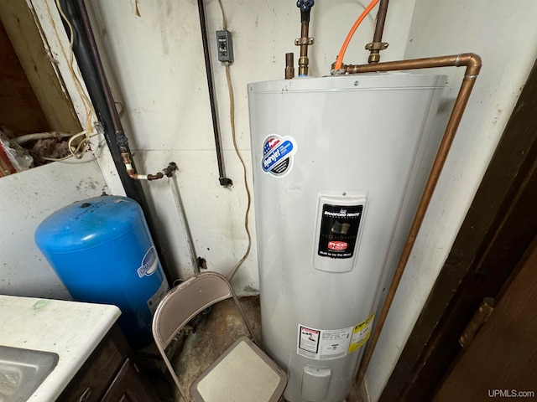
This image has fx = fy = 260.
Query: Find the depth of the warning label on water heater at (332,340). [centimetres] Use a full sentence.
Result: The estimated depth of the warning label on water heater at (332,340) from the camera is 82.2 centimetres.
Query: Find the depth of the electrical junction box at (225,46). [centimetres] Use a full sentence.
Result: The estimated depth of the electrical junction box at (225,46) from the camera is 91.6 centimetres.
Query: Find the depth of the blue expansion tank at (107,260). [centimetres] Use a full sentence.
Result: The estimated depth of the blue expansion tank at (107,260) from the camera is 90.7 centimetres.
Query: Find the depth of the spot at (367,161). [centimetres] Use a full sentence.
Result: The estimated depth of the spot at (367,161) from the camera is 57.0 centimetres.
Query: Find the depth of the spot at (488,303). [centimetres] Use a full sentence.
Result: The estimated depth of the spot at (488,303) from the camera is 59.6 centimetres.
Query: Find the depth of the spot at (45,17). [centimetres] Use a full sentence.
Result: The estimated depth of the spot at (45,17) from the camera is 94.9 centimetres.
